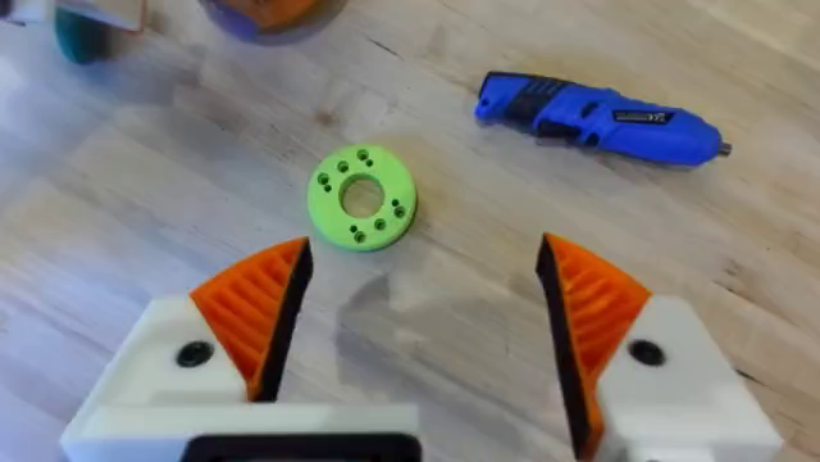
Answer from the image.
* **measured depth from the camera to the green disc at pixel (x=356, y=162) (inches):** 15.3
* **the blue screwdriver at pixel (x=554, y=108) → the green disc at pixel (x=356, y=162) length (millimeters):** 166
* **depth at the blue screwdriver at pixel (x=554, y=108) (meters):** 0.379
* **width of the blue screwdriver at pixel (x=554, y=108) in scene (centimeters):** 4.7
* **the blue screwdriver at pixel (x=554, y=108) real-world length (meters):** 0.215
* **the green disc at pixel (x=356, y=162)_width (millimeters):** 88
